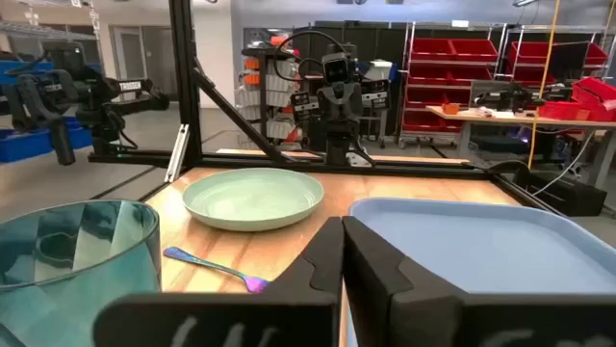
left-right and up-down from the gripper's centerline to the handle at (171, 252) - left by 0.197 m, then down by 0.188 m
